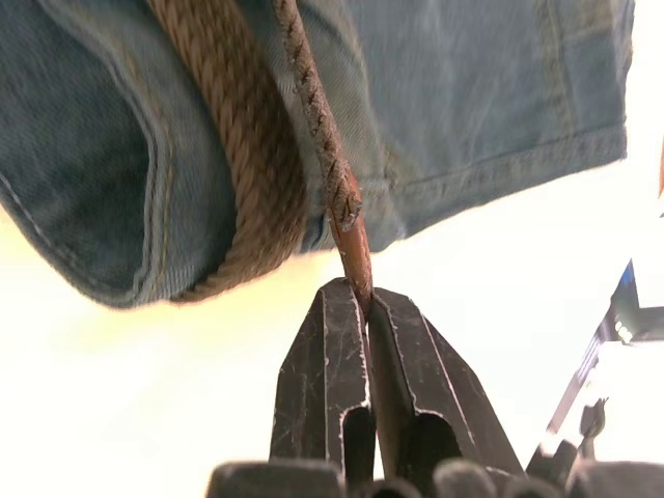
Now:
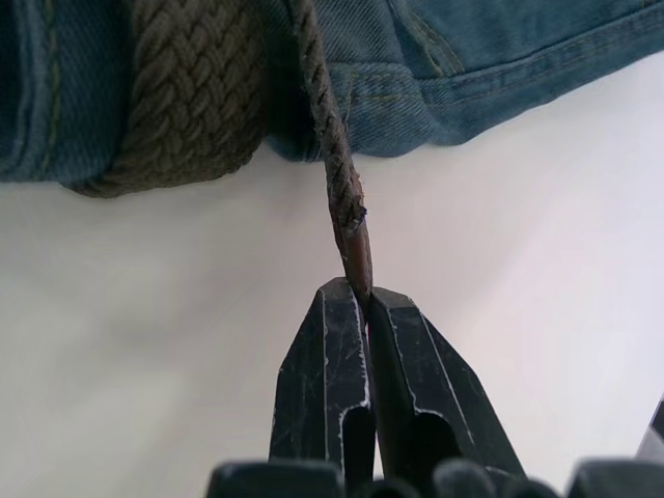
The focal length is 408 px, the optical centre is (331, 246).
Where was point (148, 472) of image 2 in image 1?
out of view
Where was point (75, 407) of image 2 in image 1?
out of view
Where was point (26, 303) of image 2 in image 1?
out of view
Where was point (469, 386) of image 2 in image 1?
on the gripper
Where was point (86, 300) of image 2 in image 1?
out of view
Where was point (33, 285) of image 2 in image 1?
out of view
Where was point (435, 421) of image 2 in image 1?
on the gripper
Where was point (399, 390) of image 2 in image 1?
on the gripper
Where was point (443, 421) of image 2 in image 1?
on the gripper
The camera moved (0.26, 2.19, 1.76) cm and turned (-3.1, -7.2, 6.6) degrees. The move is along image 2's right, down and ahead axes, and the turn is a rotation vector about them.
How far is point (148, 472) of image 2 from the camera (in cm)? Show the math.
Match in image 1: out of view, so can't triangulate
Estimated depth ≈ 10.8 cm
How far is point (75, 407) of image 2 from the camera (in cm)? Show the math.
Match in image 1: out of view, so can't triangulate
Estimated depth ≈ 9.9 cm
